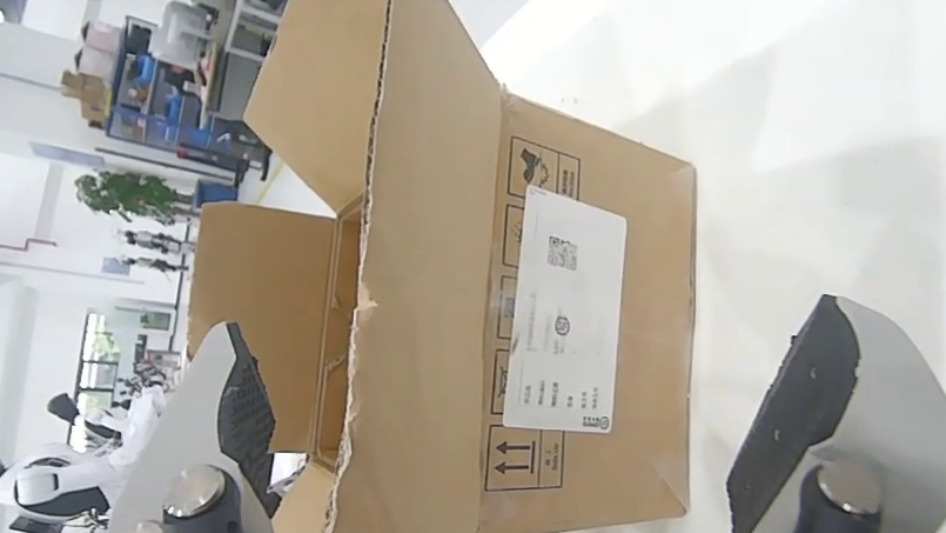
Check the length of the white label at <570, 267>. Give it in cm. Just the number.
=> 12.5
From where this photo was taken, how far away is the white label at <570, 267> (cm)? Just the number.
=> 31.2
